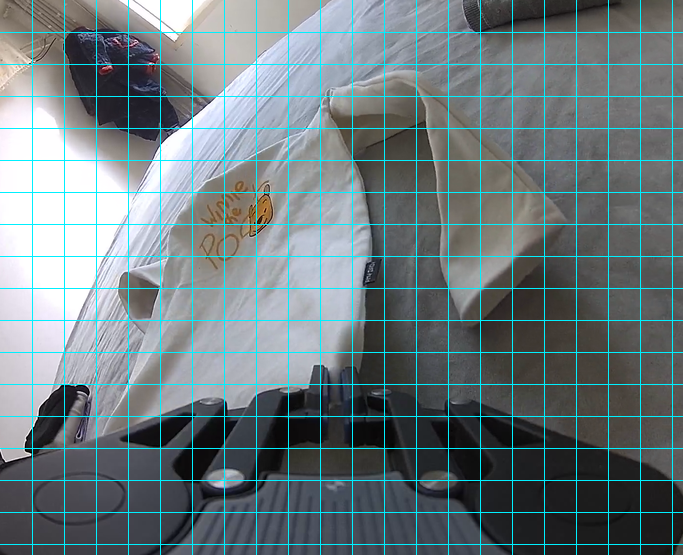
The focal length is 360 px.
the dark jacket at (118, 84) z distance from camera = 191.7 cm
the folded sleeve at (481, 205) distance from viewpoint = 15.9 cm
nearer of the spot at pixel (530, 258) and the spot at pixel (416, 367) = the spot at pixel (530, 258)
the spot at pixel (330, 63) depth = 63.3 cm
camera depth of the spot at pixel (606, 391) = 12.6 cm
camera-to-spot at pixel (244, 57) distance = 226.6 cm
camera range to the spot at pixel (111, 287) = 93.6 cm
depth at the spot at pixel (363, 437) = 9.2 cm
